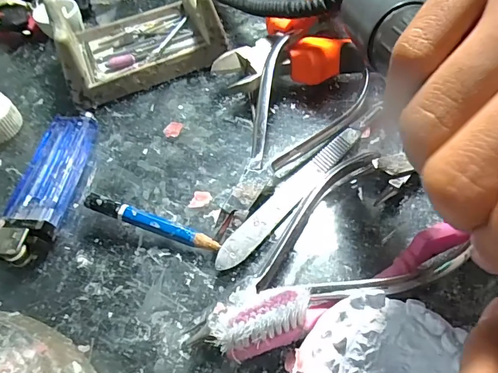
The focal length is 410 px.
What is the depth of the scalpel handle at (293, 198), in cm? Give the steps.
Opposite edges: (352, 129), (215, 269)
Physical span: about 9.6 cm
Apparent span = sqrt((352 - 215)^2 + (269 - 129)^2) = 196 px
Distance from the camera = focal length * physical span / apparent span = 410 * 9.6 / 196 = 20.1 cm
